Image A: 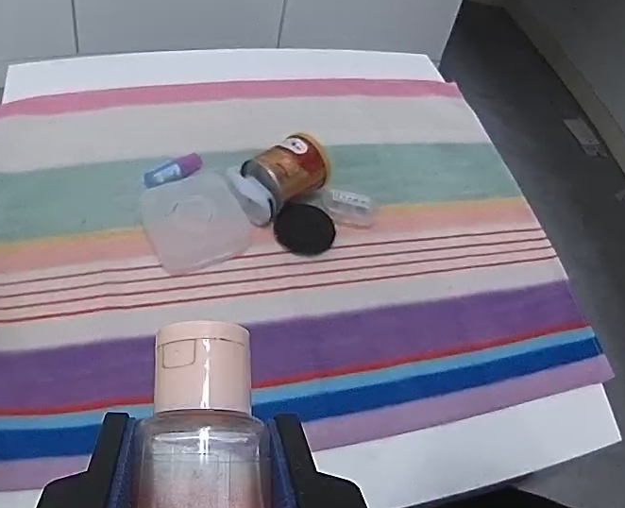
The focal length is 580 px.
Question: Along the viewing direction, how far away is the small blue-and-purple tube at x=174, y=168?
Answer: 51.6 centimetres.

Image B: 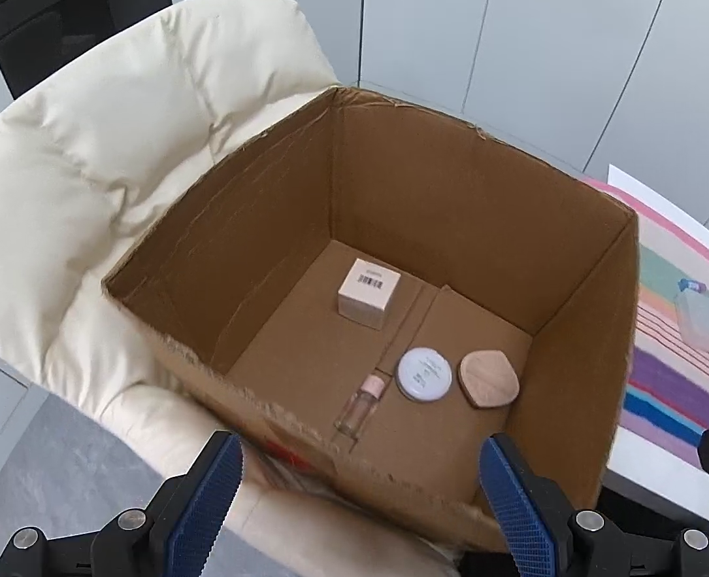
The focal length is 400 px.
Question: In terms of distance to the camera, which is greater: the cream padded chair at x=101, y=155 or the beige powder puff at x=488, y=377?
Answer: The beige powder puff.

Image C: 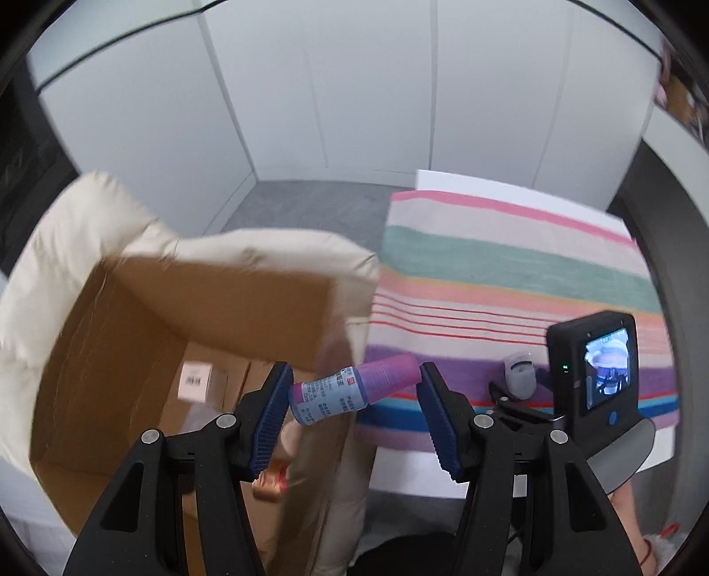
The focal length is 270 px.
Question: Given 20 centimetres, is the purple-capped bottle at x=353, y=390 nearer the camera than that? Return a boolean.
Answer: True

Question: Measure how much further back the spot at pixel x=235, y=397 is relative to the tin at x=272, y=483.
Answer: 6.5 centimetres.

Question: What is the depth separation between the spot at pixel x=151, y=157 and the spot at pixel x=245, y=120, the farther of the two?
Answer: 33.9 centimetres.

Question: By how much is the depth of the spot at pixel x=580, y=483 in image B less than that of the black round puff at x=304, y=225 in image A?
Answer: 34.9 centimetres.

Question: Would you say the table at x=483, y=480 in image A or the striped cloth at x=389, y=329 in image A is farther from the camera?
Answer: The striped cloth.

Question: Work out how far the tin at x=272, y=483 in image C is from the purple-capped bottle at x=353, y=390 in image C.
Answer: 26.3 centimetres.

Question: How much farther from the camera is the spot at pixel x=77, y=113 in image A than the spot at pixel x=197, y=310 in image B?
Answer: 23.8 centimetres.

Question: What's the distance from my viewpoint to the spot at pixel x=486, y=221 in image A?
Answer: 58.9 centimetres.

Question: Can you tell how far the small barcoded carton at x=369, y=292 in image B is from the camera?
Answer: 40.7 centimetres.

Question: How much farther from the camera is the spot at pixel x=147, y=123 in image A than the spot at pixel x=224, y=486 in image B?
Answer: 47.5 centimetres.

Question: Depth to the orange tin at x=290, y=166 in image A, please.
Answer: 49.9 centimetres.

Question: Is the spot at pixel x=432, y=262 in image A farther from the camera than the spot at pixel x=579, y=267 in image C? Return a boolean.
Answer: True

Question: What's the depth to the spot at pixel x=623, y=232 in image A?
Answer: 135.5 centimetres.

